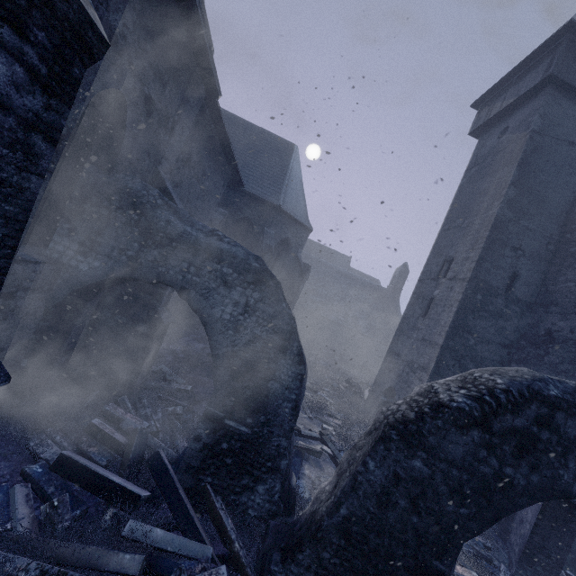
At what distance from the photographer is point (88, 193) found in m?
4.57

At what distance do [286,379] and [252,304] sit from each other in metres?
1.26

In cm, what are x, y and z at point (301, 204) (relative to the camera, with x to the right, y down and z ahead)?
(81, -486, 1681)

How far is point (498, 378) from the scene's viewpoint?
3.52 metres

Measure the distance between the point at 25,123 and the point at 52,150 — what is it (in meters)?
0.29

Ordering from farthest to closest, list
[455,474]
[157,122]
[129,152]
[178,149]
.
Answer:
[178,149] > [157,122] > [129,152] > [455,474]

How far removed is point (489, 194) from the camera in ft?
34.3

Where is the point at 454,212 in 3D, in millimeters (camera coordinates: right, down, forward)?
(7101, -3196, 12250)

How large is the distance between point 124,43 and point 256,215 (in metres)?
11.2

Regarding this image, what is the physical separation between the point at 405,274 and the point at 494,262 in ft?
90.1

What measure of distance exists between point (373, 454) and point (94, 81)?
5.78 metres

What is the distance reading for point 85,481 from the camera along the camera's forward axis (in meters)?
3.82

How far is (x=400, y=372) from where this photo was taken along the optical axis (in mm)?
11109

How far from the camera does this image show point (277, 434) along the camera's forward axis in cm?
439

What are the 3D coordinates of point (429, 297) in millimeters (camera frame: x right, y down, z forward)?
(5579, 372, 11336)

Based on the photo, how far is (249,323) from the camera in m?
4.46

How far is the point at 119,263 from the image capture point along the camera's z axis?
179 inches

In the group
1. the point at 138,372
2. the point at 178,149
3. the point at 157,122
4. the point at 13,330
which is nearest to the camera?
the point at 13,330

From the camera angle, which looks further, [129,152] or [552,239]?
[552,239]

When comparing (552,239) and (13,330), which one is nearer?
(13,330)

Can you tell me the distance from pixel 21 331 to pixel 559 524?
1069cm

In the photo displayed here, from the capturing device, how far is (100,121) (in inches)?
177

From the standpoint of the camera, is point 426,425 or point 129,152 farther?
point 129,152
